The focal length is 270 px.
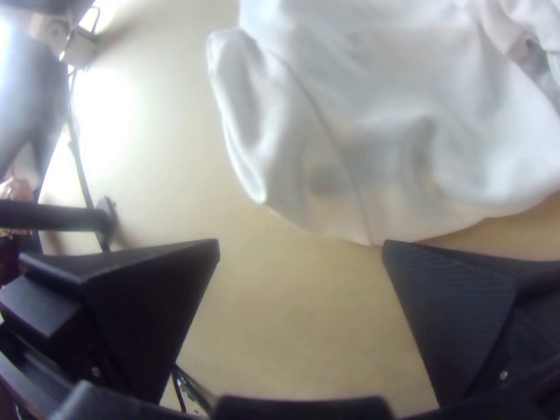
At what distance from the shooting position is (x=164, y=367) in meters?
0.071

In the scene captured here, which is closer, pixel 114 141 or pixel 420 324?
pixel 420 324

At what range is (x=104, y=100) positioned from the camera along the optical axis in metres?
0.293

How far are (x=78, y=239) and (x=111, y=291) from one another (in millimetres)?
361

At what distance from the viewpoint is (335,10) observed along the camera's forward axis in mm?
170

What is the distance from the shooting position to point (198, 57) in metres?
0.227

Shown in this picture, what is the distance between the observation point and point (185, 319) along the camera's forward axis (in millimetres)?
87

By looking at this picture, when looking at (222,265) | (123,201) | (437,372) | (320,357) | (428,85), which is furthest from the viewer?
(123,201)

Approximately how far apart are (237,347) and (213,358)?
3.4 cm

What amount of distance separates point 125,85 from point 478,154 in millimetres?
377

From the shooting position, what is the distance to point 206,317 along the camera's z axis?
0.213 m

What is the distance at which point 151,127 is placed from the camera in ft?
0.805

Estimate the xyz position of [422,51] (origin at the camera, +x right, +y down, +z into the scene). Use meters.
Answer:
(0.104, -0.115, 0.150)

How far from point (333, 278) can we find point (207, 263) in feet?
0.323

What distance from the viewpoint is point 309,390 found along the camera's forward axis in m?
0.179

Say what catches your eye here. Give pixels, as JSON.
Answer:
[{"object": "shirt", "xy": [395, 116]}]

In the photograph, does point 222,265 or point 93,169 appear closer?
point 222,265

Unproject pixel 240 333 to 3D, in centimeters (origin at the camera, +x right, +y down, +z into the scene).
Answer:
(-3.3, 10.1, 20.1)
